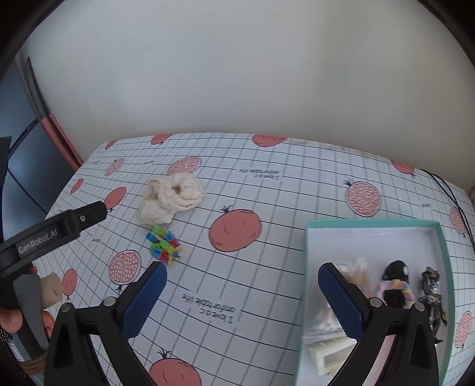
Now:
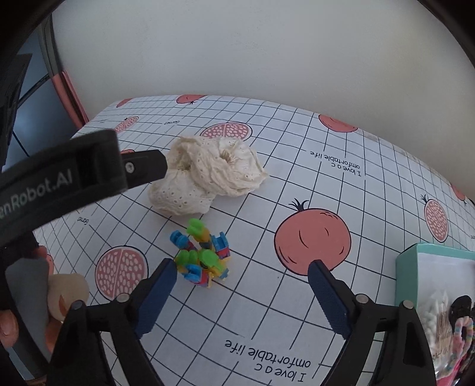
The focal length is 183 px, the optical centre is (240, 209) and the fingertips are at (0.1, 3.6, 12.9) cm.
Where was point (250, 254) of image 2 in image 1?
[194, 243]
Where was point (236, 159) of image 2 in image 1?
[184, 187]
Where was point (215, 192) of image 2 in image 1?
[173, 209]
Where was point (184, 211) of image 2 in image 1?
[156, 223]
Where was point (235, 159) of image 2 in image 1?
[183, 187]
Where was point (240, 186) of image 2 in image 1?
[186, 204]
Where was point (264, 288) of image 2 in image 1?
[203, 261]
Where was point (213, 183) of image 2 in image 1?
[169, 205]
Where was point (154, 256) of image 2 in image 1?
[144, 252]
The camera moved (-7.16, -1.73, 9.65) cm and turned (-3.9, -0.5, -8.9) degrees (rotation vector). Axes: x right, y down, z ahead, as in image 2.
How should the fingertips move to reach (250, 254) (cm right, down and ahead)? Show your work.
Same point in image 1: (194, 243)
Lens distortion: small
Without the rotation = (194, 243) rotated by (3.9, 0.5, 8.9) degrees = (192, 223)
Shift in x = 192 - 250 = -58 px
Pixels from centre = 192 - 240 = -48 px
Depth = (focal length · move right - pixels from centre · move ahead) / shift = (183 · (-7.16) - (-48) · 9.65) / (-58) = (-1310.28 - (-463.2)) / (-58) = -847.08 / (-58) = 14.6 cm
Right of the camera = (x - centre x) · depth / focal length = (250 - 240) · 14.6 / 183 = 0.8 cm
Down from the camera = (y - centre y) · depth / focal length = (254 - 209) · 14.6 / 183 = 3.6 cm
Offset = (right, down, depth) - fingertips = (0.8, 3.6, 14.6) - (0.1, 3.6, 12.9) = (0.7, 0.0, 1.7) cm
Is that point where the fingertips would close? no
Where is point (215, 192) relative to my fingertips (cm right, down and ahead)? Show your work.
Same point in image 1: (173, 209)
Lens distortion: too large to triangulate
Depth by eye ≈ 15.1 cm
Right of the camera = (x - centre x) · depth / focal length = (215 - 240) · 15.1 / 183 = -2.1 cm
Down from the camera = (y - centre y) · depth / focal length = (192 - 209) · 15.1 / 183 = -1.4 cm
Offset = (right, down, depth) - fingertips = (-2.1, -1.4, 15.1) - (0.1, 3.6, 12.9) = (-2.2, -5.0, 2.2) cm
Is that point where the fingertips would close? no
